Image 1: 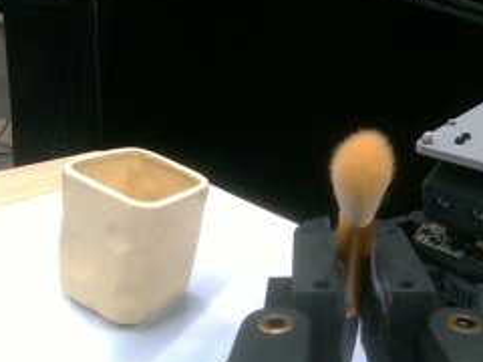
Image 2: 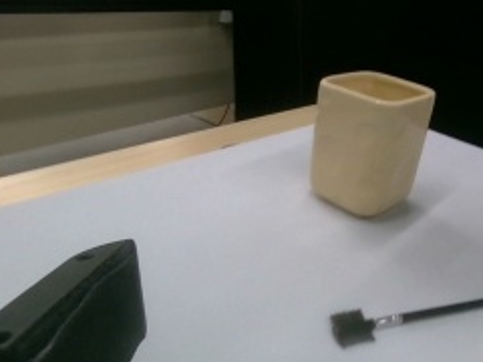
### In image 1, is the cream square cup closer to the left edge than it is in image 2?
yes

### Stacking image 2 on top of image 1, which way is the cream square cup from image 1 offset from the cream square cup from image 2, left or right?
left

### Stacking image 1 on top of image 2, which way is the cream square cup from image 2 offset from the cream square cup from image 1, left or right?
right

